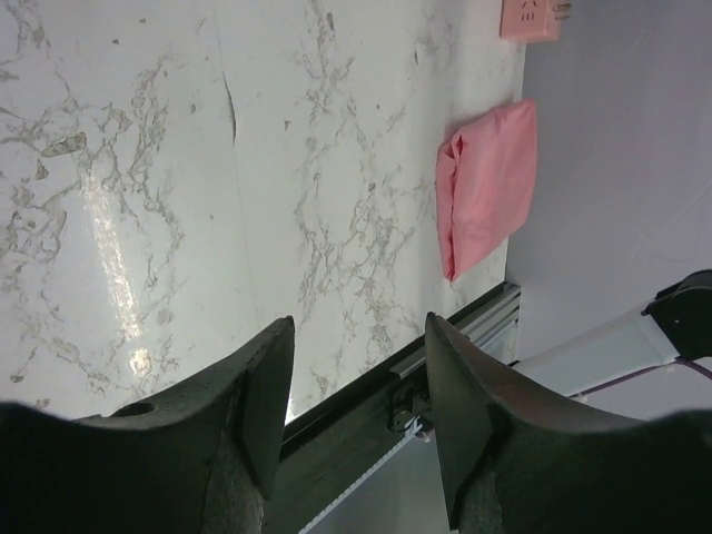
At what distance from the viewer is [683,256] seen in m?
0.656

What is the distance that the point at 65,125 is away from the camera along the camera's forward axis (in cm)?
25.7

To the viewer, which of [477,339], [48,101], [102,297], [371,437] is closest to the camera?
[48,101]

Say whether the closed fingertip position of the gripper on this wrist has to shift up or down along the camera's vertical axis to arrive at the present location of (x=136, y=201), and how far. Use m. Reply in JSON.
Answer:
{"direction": "up", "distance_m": 0.064}

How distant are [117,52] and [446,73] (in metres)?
0.373

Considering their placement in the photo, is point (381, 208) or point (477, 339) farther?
point (477, 339)

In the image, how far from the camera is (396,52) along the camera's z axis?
45.1 cm

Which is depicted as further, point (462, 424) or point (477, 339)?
point (477, 339)

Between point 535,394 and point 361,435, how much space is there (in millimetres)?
517

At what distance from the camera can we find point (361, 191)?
46.0 cm

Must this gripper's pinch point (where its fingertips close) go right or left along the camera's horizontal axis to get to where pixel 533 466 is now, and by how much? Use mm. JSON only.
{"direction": "right", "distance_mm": 24}

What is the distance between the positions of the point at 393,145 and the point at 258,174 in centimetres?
17.8

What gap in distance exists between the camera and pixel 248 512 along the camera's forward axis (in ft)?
0.302

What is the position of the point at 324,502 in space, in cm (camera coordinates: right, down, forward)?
(-4.7, 28.8, 53.5)

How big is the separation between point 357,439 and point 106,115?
45.5 centimetres

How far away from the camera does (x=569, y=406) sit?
75 mm

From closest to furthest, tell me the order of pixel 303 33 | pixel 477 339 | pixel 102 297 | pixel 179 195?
pixel 102 297
pixel 179 195
pixel 303 33
pixel 477 339

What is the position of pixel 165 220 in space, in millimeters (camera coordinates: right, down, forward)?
(-143, -35, 316)

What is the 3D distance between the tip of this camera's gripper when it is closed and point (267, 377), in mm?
48

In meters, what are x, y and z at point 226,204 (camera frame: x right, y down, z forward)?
(-0.109, -0.052, 0.348)

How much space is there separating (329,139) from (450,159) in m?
0.190

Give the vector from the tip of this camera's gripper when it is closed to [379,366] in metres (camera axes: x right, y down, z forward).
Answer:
(0.024, 0.109, 0.419)

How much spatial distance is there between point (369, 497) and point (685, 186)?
2.106ft

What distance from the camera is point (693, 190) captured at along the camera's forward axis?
624mm

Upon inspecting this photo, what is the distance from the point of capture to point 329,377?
49.6 cm

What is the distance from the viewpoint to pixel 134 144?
0.288 meters

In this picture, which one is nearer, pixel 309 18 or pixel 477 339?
pixel 309 18
